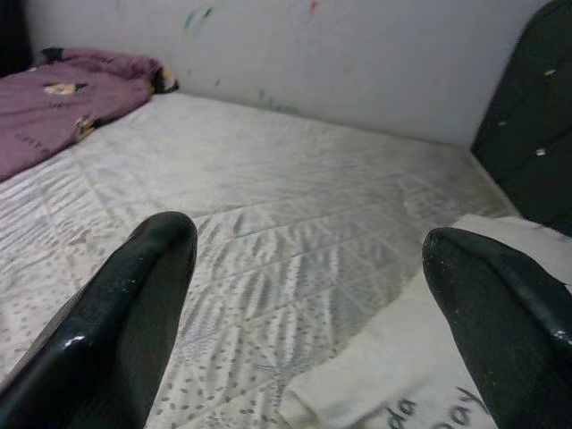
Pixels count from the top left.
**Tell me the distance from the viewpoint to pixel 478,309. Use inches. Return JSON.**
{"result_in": 3.1}

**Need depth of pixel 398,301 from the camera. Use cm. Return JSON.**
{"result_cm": 50.5}

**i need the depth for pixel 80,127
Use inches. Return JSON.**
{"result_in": 38.9}

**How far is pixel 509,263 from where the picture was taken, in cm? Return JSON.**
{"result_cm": 7.2}

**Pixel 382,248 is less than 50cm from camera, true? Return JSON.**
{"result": false}

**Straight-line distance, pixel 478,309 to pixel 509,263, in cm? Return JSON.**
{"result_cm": 1.3}

